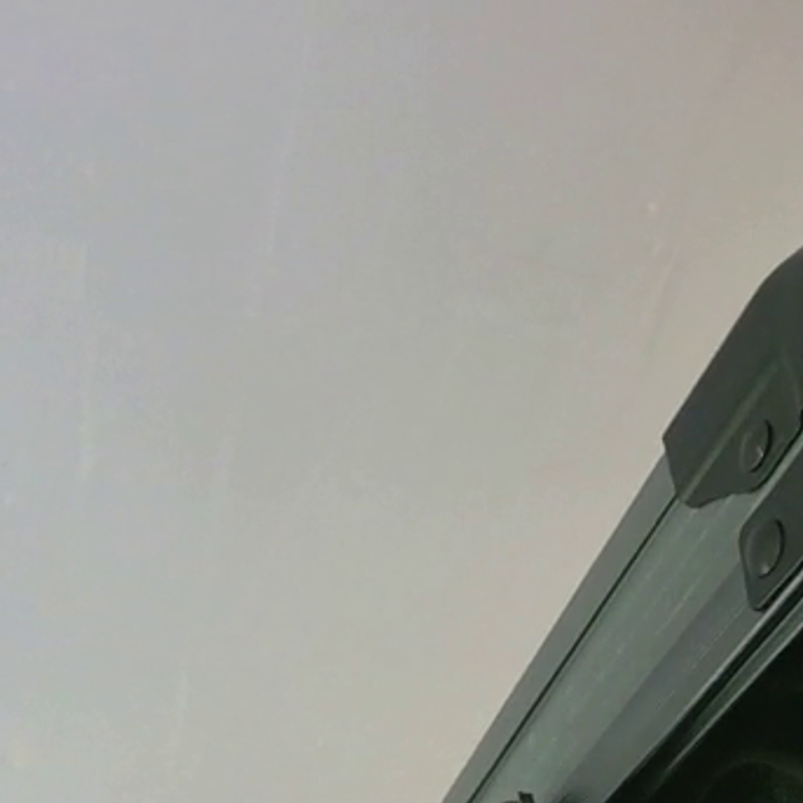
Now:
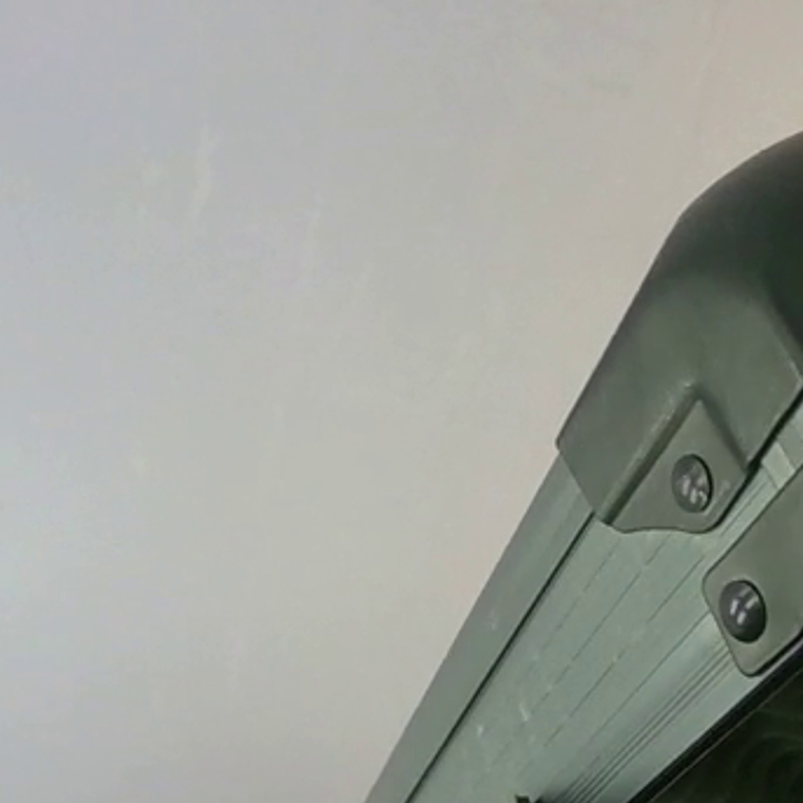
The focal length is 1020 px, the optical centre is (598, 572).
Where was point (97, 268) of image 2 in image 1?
out of view
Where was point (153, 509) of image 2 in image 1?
[41, 797]
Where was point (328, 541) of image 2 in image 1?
[251, 798]
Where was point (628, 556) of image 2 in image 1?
moved
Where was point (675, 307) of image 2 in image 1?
moved
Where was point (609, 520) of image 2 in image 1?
moved
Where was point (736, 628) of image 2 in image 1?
moved
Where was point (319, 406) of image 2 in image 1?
[237, 668]
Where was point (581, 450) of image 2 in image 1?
moved
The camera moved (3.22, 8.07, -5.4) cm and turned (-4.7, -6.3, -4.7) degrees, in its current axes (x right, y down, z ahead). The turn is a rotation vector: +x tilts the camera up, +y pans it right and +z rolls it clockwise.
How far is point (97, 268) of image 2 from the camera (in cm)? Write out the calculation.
In image 1: out of view, so can't triangulate
Estimated depth ≈ 43.5 cm
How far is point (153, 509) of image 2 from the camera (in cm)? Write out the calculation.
In image 1: (41, 797)
Lens distortion: small
Corrected for the turn = (41, 797) rotated by (4.7, 6.3, 4.7) degrees = (173, 663)
Disparity in y = 663 − 509 = 154 px
Pixels from centre = 663 − 572 = 91 px
Depth = (focal length × move down − pixels from centre × move ahead) ÷ disparity = (1020 × 8.07 − 91 × (-5.4)) ÷ 154 = (8231.4 − (-491.4)) ÷ 154 = 8722.8 ÷ 154 = 56.6 cm
